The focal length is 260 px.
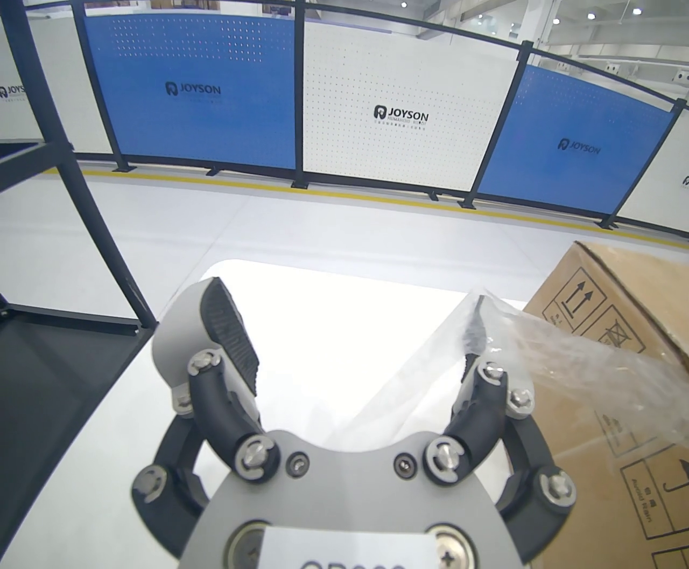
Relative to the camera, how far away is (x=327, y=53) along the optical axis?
5.152ft

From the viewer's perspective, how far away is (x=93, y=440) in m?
0.190

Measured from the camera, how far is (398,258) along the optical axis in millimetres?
1513

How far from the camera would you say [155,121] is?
178.9 cm

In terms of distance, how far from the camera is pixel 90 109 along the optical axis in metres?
1.697

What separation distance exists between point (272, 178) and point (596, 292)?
237.1cm

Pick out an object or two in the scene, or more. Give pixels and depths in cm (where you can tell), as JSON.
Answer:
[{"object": "white table", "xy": [323, 350], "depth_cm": 27.7}, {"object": "box", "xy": [634, 286]}]

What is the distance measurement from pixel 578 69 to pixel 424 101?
3.694ft

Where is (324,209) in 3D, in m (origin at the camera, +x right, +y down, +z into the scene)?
(-0.199, -0.547, 1.871)

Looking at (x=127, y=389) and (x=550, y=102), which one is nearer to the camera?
(x=127, y=389)

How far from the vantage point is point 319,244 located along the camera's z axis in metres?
1.531

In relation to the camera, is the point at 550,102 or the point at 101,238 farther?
the point at 550,102

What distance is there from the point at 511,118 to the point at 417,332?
7.465 feet

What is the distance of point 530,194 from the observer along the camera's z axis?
2.208 m

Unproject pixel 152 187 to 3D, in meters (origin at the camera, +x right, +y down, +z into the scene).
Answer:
(-1.495, -0.727, 1.854)

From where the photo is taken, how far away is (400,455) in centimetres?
6.7

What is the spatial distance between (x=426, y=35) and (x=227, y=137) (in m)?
1.534

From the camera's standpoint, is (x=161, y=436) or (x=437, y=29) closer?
(x=161, y=436)
